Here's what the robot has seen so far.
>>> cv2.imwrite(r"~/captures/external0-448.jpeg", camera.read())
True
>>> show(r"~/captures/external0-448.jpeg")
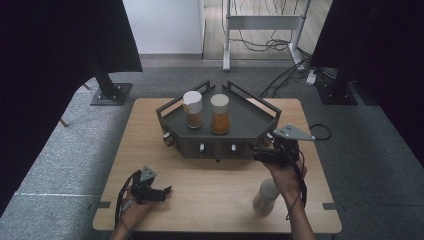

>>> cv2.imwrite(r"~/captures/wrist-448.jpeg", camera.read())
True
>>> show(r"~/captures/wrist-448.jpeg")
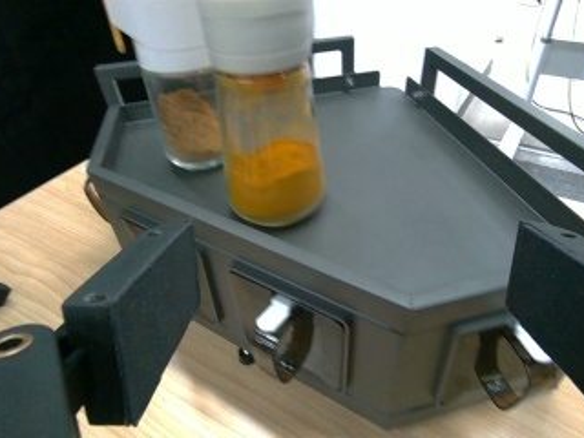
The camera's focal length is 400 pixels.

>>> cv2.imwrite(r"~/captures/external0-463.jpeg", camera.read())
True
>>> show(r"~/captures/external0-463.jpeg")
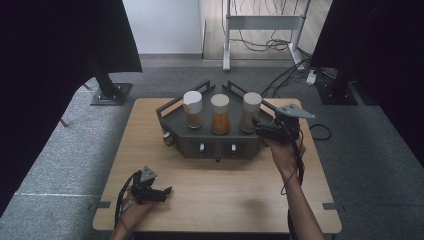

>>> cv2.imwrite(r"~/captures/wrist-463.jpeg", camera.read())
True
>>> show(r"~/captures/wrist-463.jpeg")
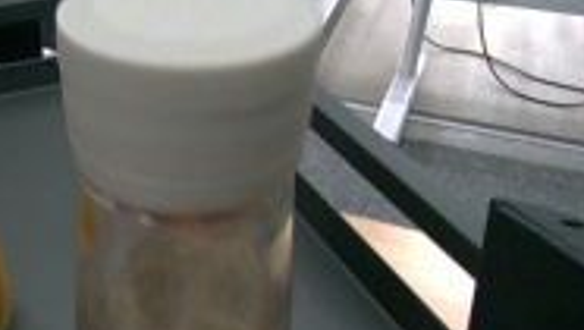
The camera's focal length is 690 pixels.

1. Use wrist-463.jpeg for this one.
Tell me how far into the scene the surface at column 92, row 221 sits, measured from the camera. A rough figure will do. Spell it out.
One hundred fifty-three millimetres.
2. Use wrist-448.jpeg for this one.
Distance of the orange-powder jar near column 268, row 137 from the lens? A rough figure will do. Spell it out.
Two hundred twenty millimetres.
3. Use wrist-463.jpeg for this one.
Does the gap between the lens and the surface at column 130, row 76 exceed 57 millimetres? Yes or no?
Yes.
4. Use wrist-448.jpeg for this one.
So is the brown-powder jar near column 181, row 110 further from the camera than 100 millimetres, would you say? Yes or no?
Yes.
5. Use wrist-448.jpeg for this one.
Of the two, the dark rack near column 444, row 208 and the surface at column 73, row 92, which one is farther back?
The surface at column 73, row 92.
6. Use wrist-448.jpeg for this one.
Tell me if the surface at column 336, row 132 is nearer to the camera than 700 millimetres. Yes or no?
Yes.
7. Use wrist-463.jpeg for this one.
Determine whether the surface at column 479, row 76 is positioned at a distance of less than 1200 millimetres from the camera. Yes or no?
No.
